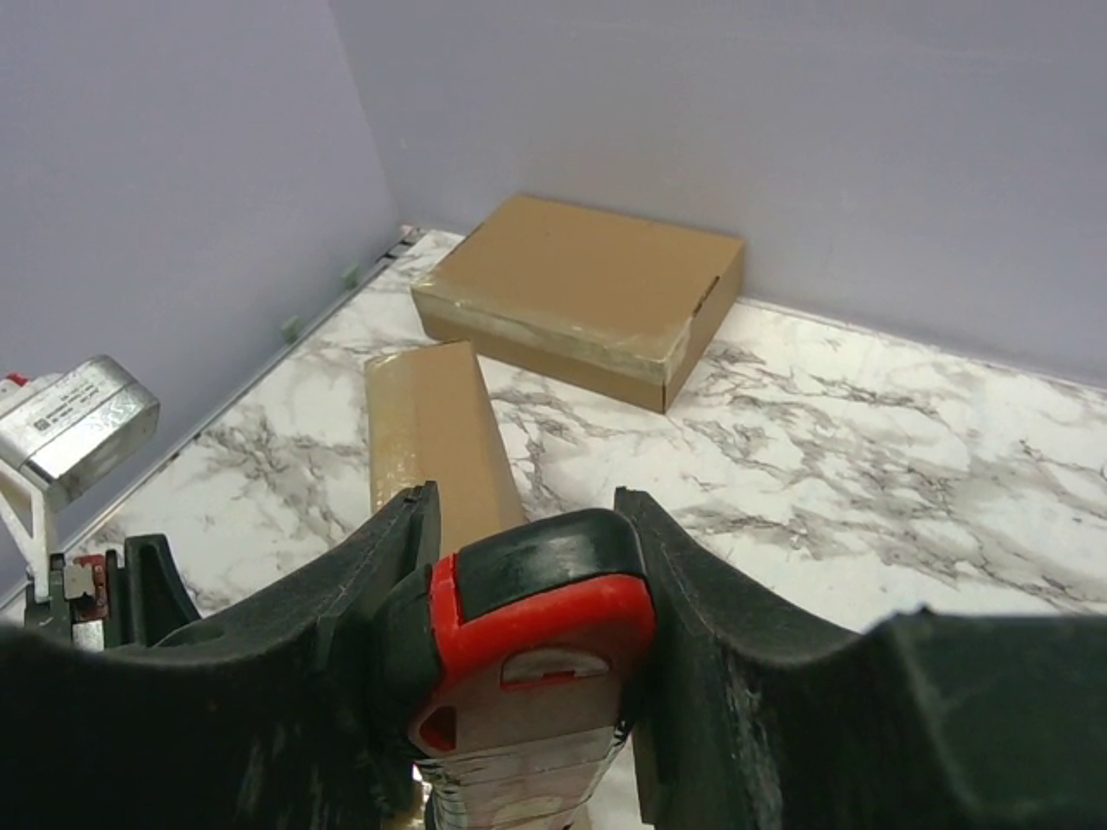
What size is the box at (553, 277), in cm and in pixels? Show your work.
Actual size ≈ 26.5 cm
Opposite edges: (458, 247), (715, 330)
Size in pixels = sqrt((715 - 458)^2 + (330 - 247)^2) = 270 px
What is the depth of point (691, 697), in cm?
7.7
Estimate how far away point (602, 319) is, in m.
0.58
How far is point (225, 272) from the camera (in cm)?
67.2
